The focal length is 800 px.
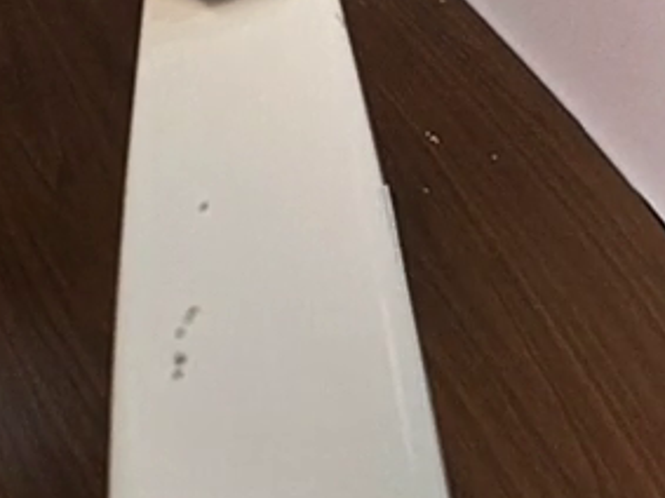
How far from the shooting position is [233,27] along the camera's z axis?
108 mm

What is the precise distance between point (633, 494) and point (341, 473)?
0.382 m

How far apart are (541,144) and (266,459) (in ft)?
1.802

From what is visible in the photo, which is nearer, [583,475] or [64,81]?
[583,475]

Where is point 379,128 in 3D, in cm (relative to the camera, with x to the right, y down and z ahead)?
(3.0, -7.8, 50.9)

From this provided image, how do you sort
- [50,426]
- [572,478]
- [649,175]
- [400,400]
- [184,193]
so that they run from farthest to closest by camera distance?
[649,175]
[572,478]
[50,426]
[184,193]
[400,400]

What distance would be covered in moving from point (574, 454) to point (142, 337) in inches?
14.24

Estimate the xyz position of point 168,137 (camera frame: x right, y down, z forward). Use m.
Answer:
(-0.020, -0.014, 0.096)

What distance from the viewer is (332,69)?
0.098 m

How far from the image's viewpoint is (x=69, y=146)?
0.395 metres

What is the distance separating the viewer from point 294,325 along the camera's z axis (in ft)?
0.247

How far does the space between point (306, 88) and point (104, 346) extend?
256mm

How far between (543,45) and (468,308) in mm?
341

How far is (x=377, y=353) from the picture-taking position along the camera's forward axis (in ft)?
0.235

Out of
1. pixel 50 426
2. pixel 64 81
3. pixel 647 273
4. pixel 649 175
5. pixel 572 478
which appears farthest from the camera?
pixel 649 175

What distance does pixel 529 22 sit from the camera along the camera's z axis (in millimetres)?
680

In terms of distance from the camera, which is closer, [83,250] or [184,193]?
[184,193]

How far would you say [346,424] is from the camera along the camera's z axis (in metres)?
0.068

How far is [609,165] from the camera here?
0.609 m

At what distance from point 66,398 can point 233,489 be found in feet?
0.857

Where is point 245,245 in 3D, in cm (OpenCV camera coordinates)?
(-0.9, 0.0, 8.3)

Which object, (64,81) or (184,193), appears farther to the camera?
(64,81)

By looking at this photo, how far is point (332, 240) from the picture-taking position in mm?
81
